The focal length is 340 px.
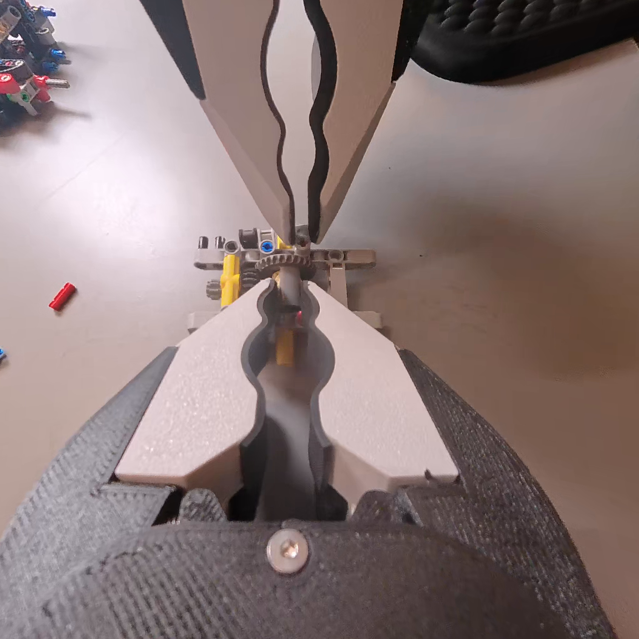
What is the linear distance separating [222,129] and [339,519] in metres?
0.149

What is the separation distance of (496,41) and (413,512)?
0.916 ft

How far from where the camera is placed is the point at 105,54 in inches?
9.90

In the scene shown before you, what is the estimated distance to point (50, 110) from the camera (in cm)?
22.6

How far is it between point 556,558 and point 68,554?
7.5cm

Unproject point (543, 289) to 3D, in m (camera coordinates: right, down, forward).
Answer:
(0.107, -0.015, 0.178)

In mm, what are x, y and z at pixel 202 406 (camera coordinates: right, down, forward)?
(-27, 20, 76)

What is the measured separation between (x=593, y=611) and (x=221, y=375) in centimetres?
7.6

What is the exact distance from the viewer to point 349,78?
0.354ft

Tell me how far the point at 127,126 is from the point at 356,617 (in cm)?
28.0

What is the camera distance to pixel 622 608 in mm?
129

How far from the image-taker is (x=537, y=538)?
0.059 meters

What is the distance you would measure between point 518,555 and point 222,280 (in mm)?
129

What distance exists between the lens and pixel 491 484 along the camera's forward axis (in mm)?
67

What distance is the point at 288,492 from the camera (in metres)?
0.139

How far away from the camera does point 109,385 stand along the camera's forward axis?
6.03 inches

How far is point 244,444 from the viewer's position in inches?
2.70

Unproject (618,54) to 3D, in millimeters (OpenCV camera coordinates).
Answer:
(197, -178, 248)
